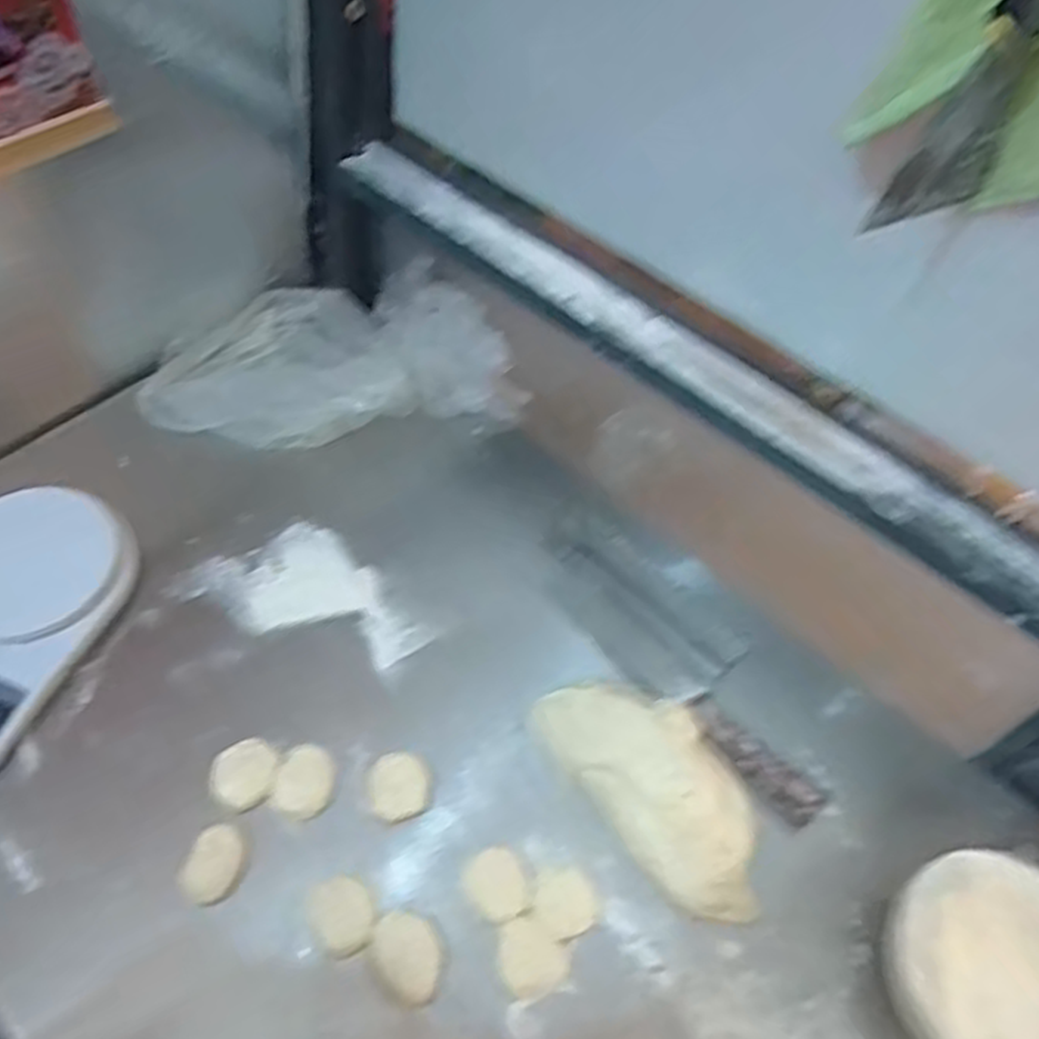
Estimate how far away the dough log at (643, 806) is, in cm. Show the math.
Edges: (570, 686), (754, 917)
True size ≈ 21.0 cm
Size in pixels = √((754 - 570)² + (917 - 686)²) = 295 px
Focal length ≈ 870 px
Distance = focal length × true size / size in pixels = 870 × 21.0 / 295 = 61.9 cm
